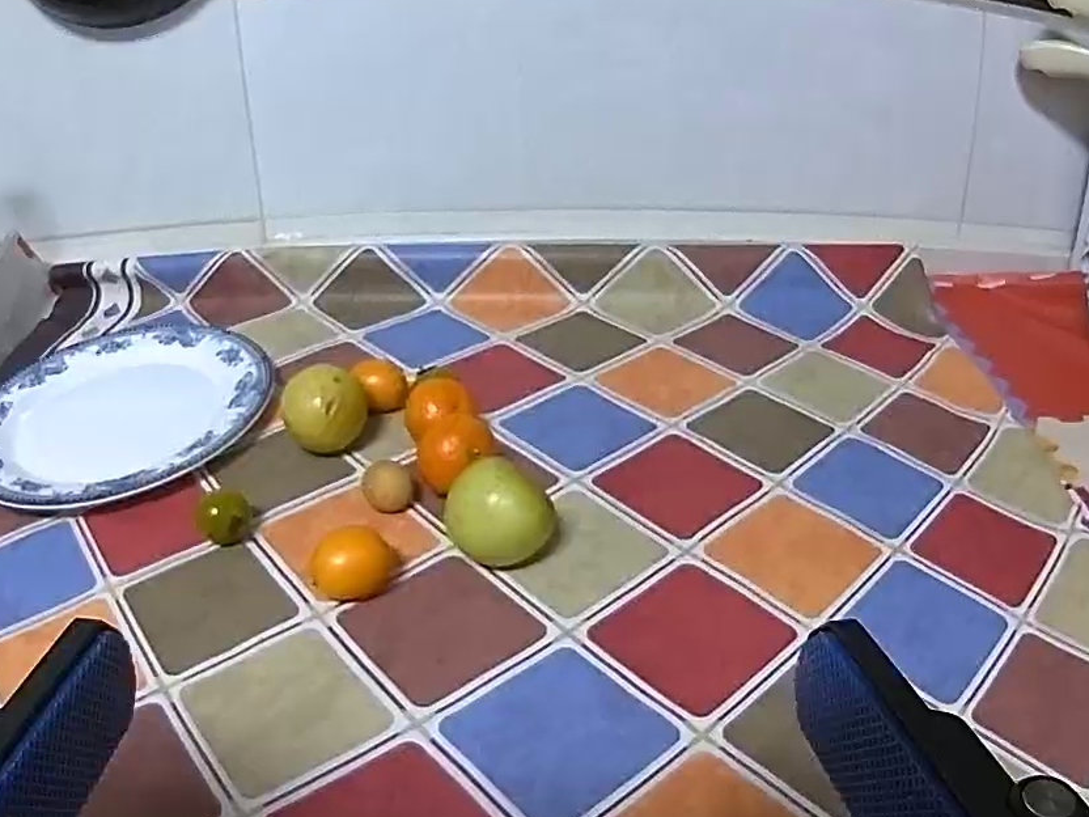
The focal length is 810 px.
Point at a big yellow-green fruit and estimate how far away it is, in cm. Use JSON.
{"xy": [325, 401], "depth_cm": 43.6}
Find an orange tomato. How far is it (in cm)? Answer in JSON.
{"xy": [355, 561], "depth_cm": 35.0}
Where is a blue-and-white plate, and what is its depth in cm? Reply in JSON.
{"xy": [107, 419], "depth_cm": 49.8}
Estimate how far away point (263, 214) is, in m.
0.645
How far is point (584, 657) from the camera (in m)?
0.322
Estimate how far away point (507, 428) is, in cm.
47.2
